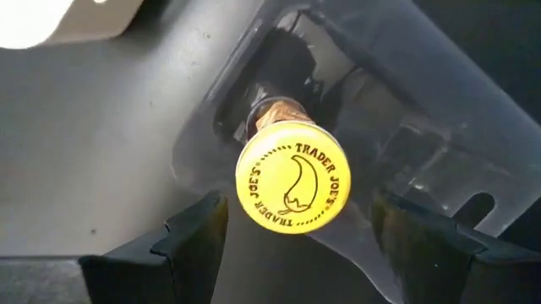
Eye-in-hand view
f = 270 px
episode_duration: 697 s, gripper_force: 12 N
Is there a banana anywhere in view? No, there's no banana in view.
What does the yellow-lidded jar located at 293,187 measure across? Around 4.8 centimeters
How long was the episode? 697 s
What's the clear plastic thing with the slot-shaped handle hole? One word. Bin
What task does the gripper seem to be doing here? Picking or placing a capped bottle
